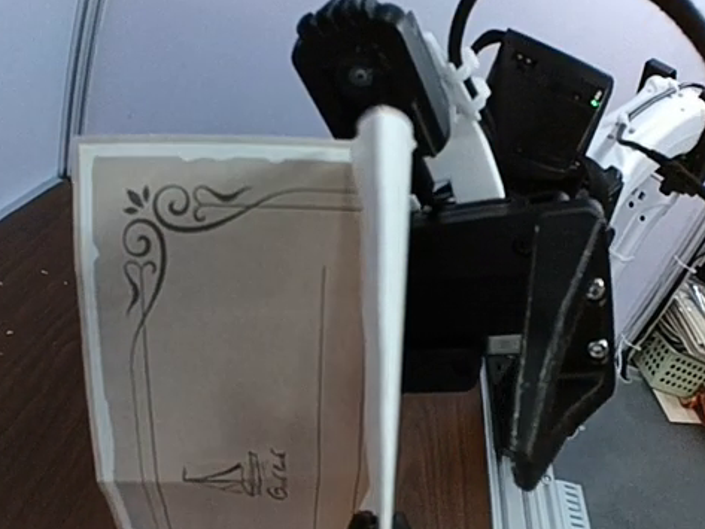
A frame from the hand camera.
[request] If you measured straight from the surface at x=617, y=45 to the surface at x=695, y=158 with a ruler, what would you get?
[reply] 29 centimeters
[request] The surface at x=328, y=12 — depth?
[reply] 13 centimeters
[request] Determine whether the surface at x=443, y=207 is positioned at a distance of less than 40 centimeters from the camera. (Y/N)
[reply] Y
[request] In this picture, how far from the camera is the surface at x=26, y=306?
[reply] 49 centimeters
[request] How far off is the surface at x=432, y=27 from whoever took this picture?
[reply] 61 centimeters
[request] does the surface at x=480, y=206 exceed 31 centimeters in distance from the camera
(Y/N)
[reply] N
